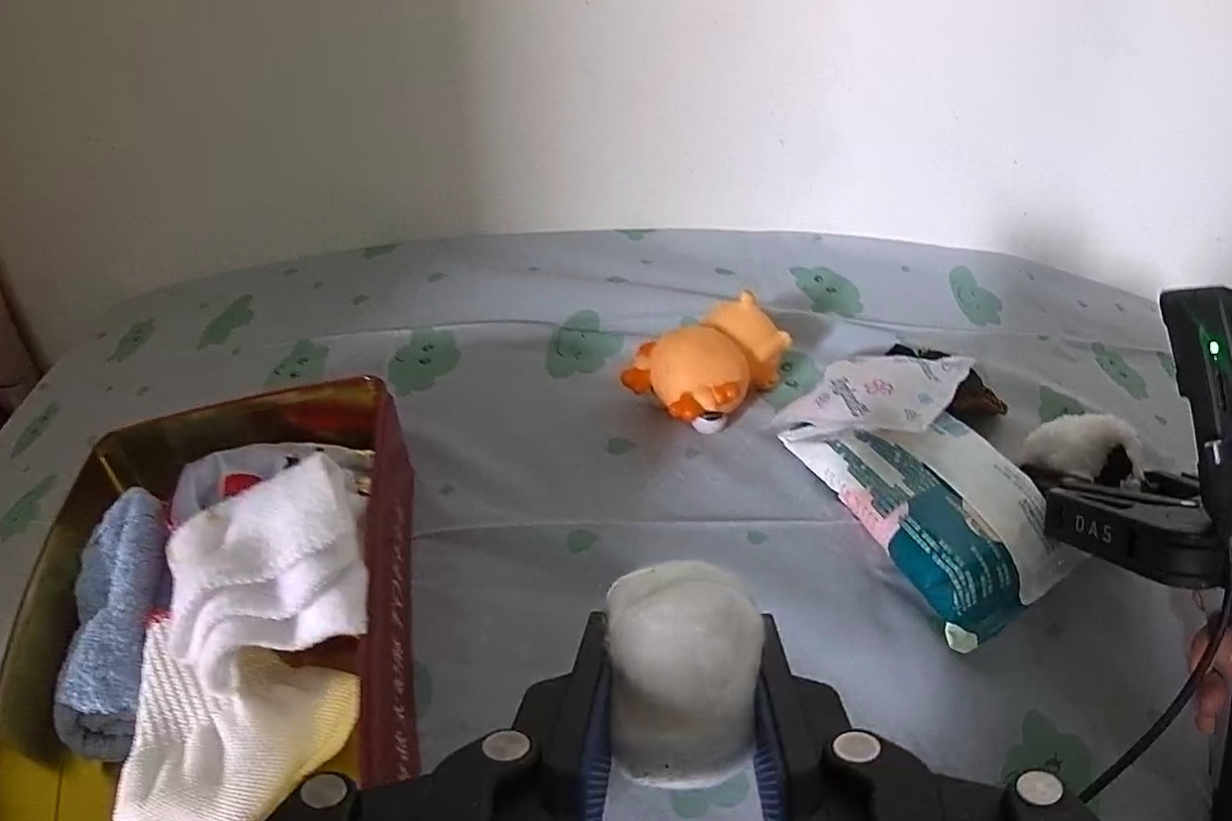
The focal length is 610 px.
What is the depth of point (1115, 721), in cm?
18.3
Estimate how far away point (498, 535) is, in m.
0.246
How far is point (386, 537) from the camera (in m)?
0.197
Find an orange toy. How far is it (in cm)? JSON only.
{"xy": [702, 370], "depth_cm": 27.6}
